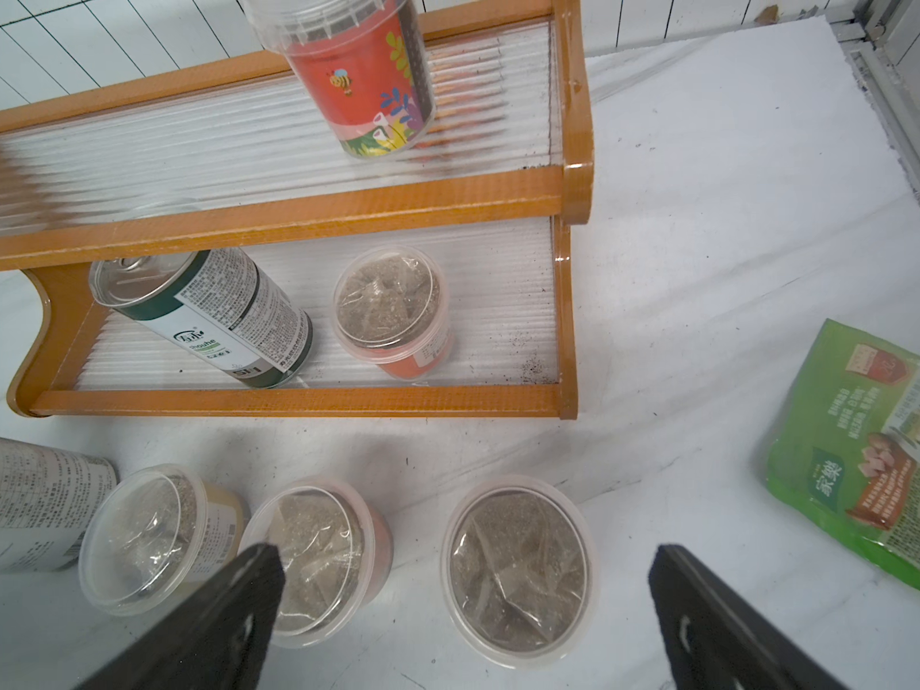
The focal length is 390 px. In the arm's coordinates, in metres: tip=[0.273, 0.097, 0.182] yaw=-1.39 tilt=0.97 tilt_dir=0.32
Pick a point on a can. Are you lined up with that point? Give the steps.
Can: at (15, 497)
Where the gripper would land if lowered straight down: (512, 566)
Error right in the image: about -0.329 m
Error up in the image: about 0.035 m
Image right, in the arm's axes = (cos(yaw), sin(yaw)) = (cos(-1.39), sin(-1.39)) = (0.180, -0.984)
Image up, in the arm's axes = (-sin(yaw), cos(yaw)) = (0.984, 0.180)
Move = error right * image right + error up * image up = -0.329 * (0.180, -0.984) + 0.035 * (0.984, 0.180) = (-0.025, 0.330) m
Target = tip + move = (0.273, 0.097) + (-0.025, 0.330) = (0.248, 0.427) m
Length of the move = sqrt((-0.025)^2 + 0.330^2) = 0.331 m
Lined up (within 0.02 m)? 0.331 >= 0.02, so no
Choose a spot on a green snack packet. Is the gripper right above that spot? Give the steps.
Green snack packet: at (900, 458)
Where the gripper would land if lowered straight down: (512, 566)
Error right in the image: about 0.210 m
Error up in the image: about 0.050 m
Image right, in the arm's axes = (cos(yaw), sin(yaw)) = (cos(-1.39), sin(-1.39)) = (0.180, -0.984)
Image up, in the arm's axes = (-sin(yaw), cos(yaw)) = (0.984, 0.180)
Move = error right * image right + error up * image up = 0.210 * (0.180, -0.984) + 0.050 * (0.984, 0.180) = (0.087, -0.198) m
Target = tip + move = (0.273, 0.097) + (0.087, -0.198) = (0.360, -0.101) m
Length of the move = sqrt(0.087^2 + (-0.198)^2) = 0.216 m
Lined up (within 0.02 m)? 0.216 >= 0.02, so no
